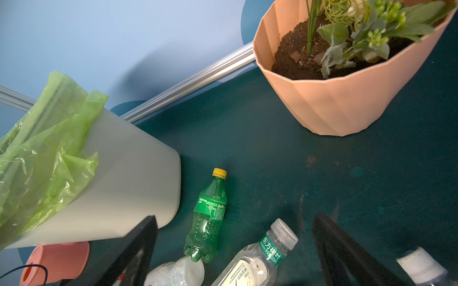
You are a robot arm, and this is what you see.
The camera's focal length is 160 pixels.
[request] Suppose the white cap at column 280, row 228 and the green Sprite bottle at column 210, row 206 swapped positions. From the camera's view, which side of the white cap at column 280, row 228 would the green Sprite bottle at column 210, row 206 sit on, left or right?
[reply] right
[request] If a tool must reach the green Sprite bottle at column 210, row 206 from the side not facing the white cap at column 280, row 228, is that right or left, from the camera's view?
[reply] left
